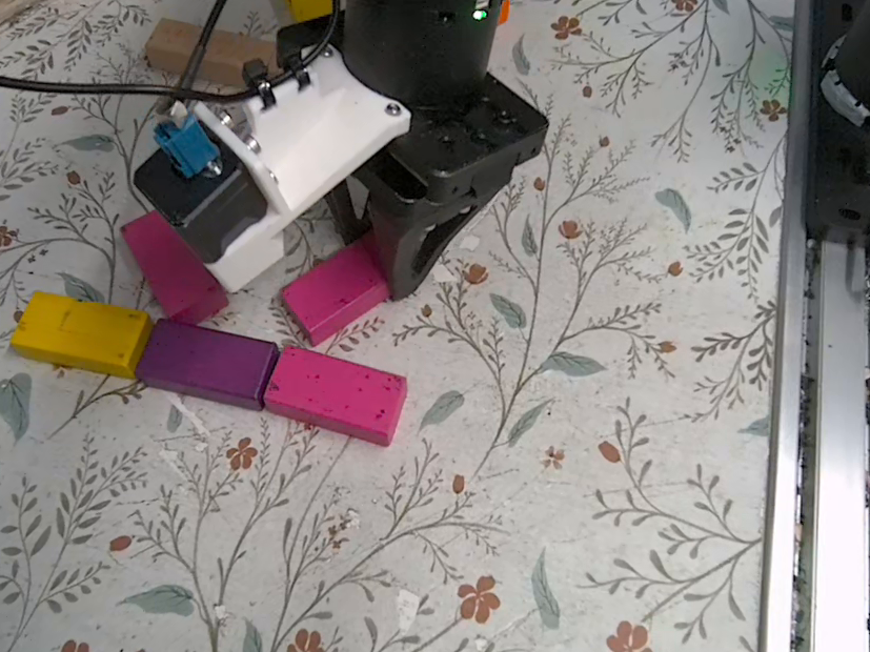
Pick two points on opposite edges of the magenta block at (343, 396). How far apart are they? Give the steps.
True size ~ 6.1 cm
Endpoints: (272, 375), (400, 413)
Size in the image = sqrt((400 - 272)**2 + (413 - 375)**2) = 134 px
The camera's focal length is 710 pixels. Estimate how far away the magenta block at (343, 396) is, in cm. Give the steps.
Depth = focal length * true size / size in the image = 710 * 6.1 / 134 = 32.3 cm
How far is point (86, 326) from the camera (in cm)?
33.4
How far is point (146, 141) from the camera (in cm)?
39.9
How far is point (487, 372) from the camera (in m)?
0.338
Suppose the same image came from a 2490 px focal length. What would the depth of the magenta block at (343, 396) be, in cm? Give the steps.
Depth = focal length * true size / size in the image = 2490 * 6.1 / 134 = 113.4 cm
